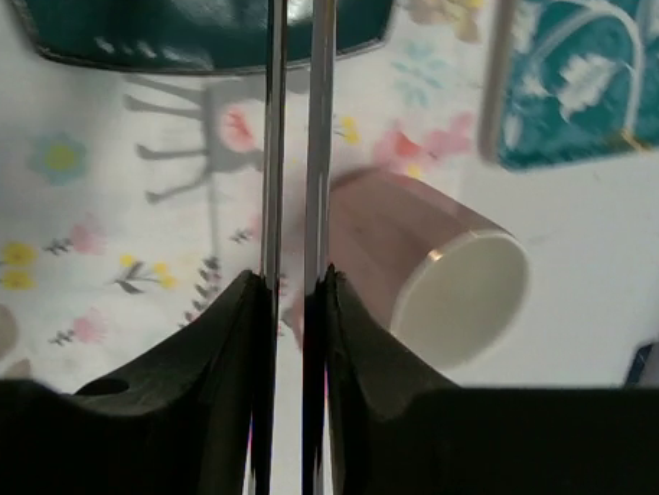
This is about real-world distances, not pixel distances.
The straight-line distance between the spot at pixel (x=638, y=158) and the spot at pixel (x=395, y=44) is 27 cm.
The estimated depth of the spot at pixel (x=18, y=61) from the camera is 24 cm.
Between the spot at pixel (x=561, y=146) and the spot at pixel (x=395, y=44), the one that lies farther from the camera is the spot at pixel (x=561, y=146).
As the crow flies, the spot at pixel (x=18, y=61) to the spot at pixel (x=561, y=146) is 35 cm.
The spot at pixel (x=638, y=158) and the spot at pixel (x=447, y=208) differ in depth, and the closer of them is the spot at pixel (x=447, y=208).
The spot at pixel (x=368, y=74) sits 32 cm from the camera.
